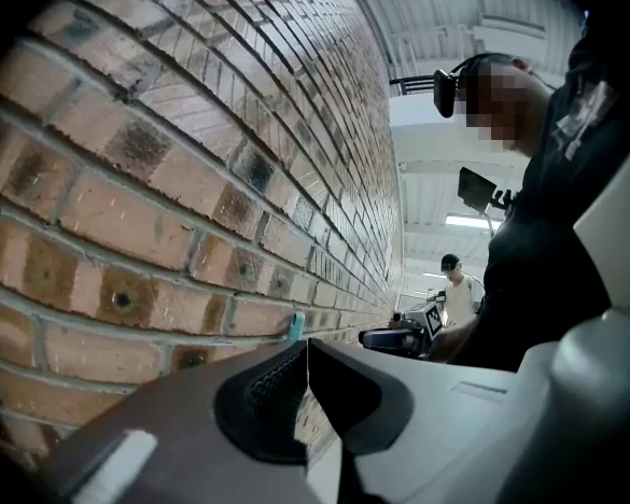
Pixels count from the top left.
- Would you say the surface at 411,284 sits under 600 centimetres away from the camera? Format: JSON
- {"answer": true}
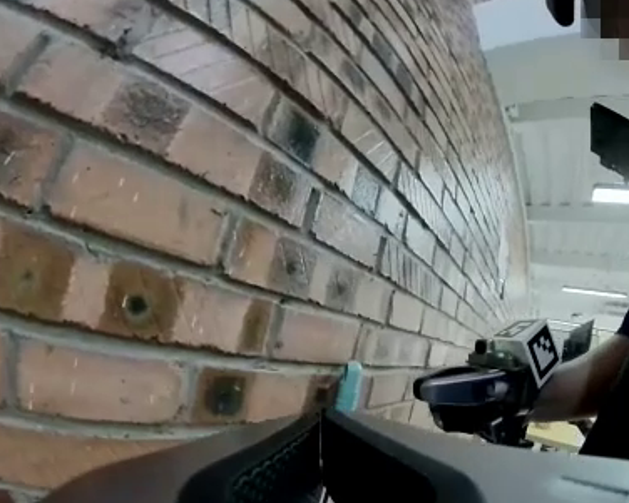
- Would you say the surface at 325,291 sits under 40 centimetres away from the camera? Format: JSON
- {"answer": true}
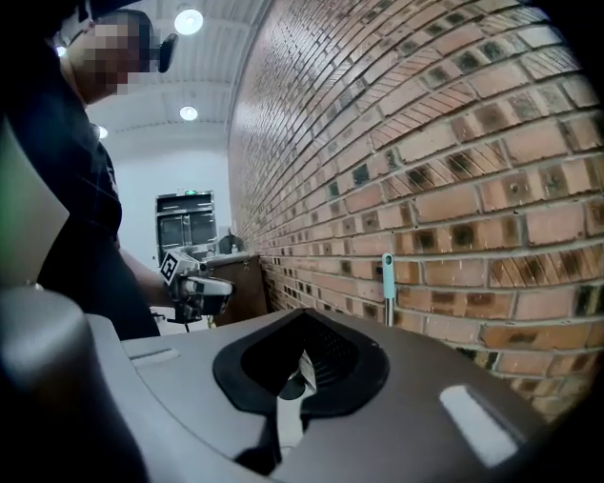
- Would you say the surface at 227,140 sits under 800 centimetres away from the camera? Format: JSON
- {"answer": true}
